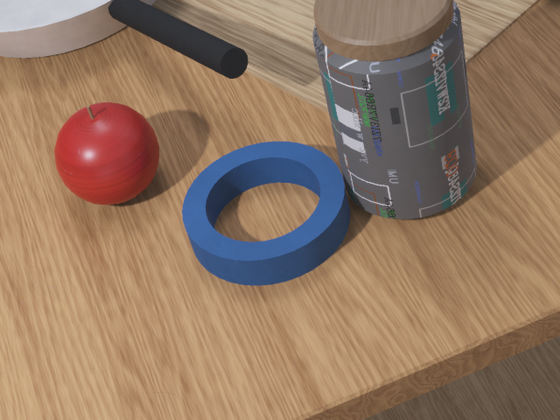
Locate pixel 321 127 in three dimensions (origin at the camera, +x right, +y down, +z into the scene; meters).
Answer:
(0.029, -0.059, 0.843)

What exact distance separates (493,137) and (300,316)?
0.620ft

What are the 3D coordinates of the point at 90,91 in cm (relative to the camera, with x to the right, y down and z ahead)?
(-14.7, -9.2, 92.4)

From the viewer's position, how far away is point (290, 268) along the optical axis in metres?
0.741

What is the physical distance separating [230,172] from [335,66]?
0.460ft

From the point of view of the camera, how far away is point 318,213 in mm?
750

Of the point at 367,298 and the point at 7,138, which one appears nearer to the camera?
the point at 367,298

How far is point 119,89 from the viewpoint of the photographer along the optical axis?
918mm

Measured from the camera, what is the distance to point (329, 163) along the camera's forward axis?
2.559 ft

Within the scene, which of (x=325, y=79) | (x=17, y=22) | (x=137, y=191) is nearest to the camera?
(x=325, y=79)

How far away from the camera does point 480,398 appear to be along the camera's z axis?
162.7cm

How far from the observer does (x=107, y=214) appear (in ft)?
2.700

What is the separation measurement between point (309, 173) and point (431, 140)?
0.341ft

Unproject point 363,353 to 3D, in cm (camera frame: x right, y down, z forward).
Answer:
(4.9, 8.4, 69.7)

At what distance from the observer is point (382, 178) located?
73.4cm

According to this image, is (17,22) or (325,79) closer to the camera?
(325,79)

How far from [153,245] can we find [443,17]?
0.252m

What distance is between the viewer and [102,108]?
0.801 m

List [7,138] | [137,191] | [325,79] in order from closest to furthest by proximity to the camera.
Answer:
[325,79]
[137,191]
[7,138]

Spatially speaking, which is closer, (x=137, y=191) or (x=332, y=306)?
(x=332, y=306)

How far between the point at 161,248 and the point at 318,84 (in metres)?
0.178

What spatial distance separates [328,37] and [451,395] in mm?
1046

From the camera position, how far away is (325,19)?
2.247ft
